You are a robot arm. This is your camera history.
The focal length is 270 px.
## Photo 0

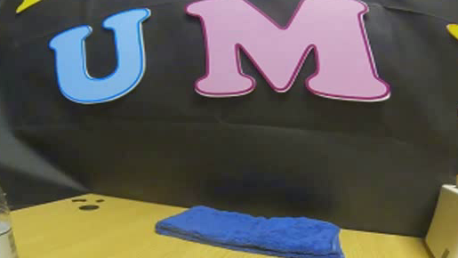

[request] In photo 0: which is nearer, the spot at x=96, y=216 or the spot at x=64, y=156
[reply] the spot at x=96, y=216
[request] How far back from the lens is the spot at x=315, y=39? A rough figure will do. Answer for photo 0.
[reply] about 0.49 metres
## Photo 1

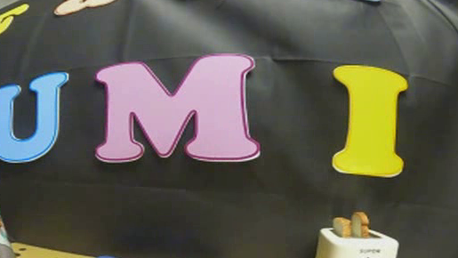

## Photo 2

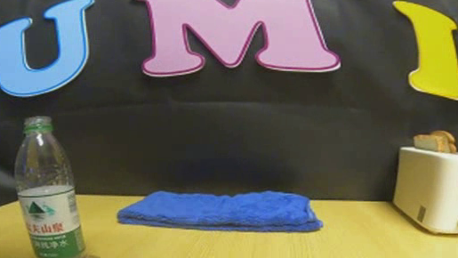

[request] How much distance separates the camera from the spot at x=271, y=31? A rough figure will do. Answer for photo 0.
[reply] about 0.52 metres
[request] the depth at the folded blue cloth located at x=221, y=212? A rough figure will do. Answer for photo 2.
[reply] about 0.44 metres
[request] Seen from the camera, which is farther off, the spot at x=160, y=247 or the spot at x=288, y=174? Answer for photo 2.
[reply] the spot at x=288, y=174
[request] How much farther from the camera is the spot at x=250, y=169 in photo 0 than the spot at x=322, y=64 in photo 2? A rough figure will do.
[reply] 0.08 metres
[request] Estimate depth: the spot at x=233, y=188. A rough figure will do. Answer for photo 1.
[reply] about 0.57 metres
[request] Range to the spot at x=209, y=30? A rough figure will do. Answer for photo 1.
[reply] about 0.62 metres
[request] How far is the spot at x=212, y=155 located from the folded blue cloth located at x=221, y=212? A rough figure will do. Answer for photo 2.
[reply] about 0.17 metres
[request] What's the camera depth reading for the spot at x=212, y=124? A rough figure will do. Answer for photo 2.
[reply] about 0.56 metres
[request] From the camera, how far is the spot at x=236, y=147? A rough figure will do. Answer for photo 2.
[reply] about 0.57 metres
